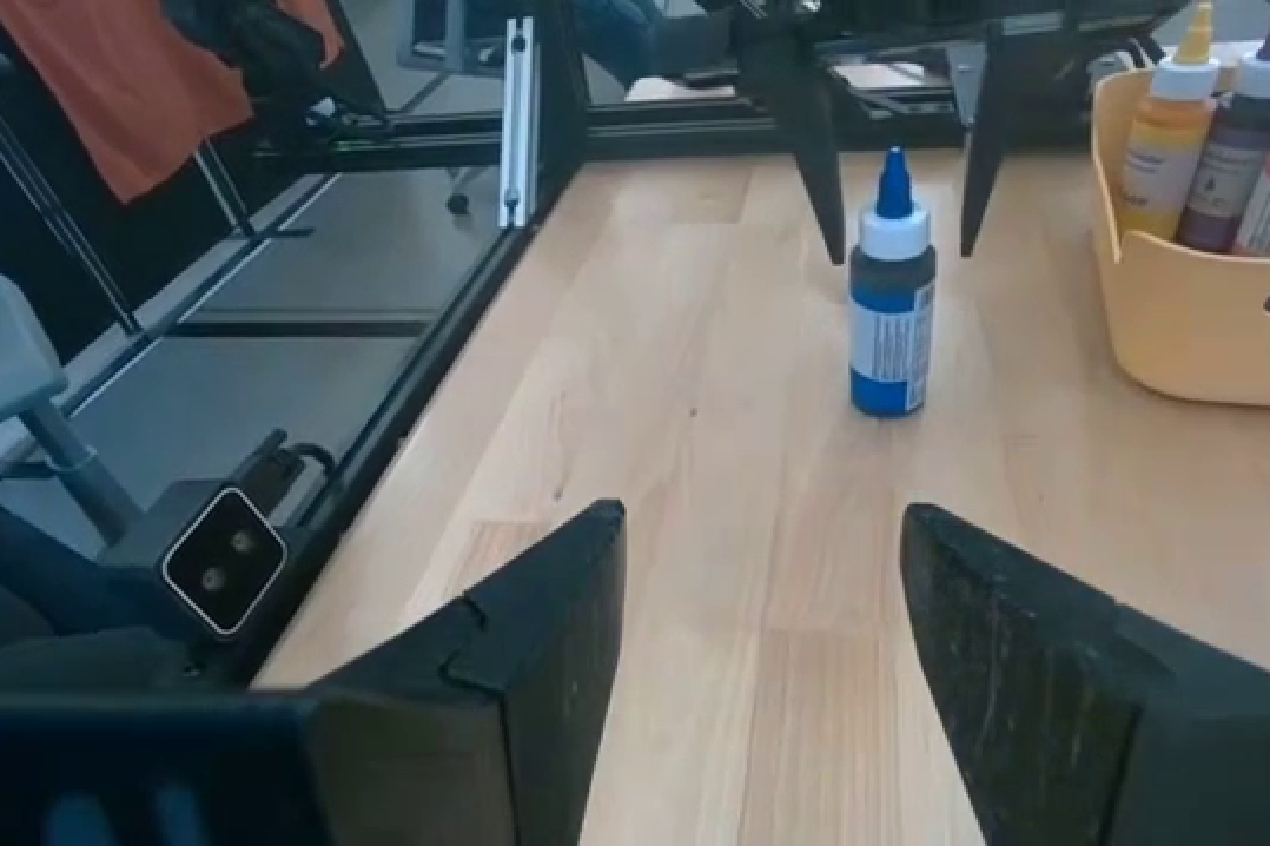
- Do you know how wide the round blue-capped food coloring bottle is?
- Around 3.4 cm, I'd say.
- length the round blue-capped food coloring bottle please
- I make the round blue-capped food coloring bottle about 11.3 cm.
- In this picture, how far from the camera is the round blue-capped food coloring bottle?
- Close to 30.4 cm.
